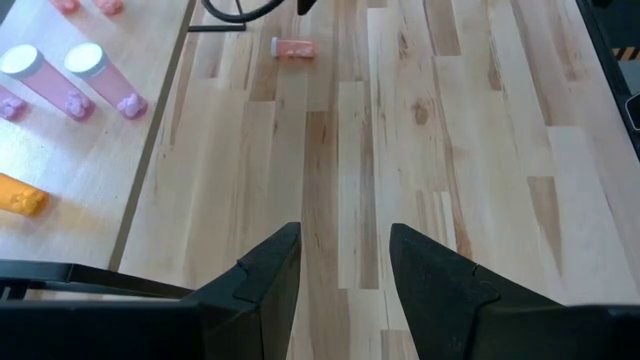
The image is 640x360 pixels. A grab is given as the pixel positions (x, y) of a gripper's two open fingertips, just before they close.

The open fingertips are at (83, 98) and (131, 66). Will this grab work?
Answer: Yes

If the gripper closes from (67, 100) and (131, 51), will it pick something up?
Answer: Yes

